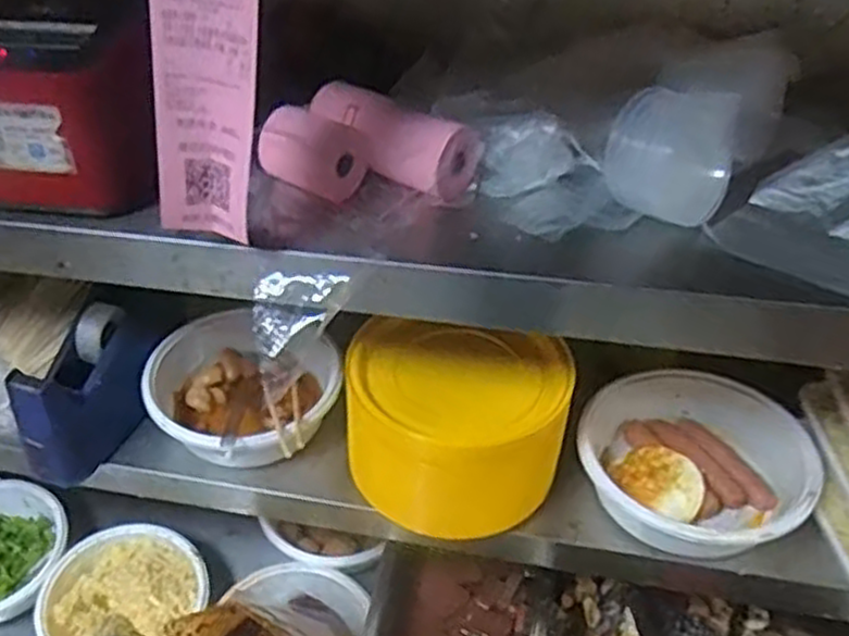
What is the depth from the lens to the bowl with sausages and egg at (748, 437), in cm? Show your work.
Opposite edges: (578, 460), (822, 461)
Physical span across the line of sight ≈ 19.1 cm
Span in pixels = sqrt((822 - 578)^2 + (461 - 460)^2) = 244 px
Focal length ≈ 820 px
Depth = focal length * physical span / span in pixels = 820 * 19.1 / 244 = 64.2 cm
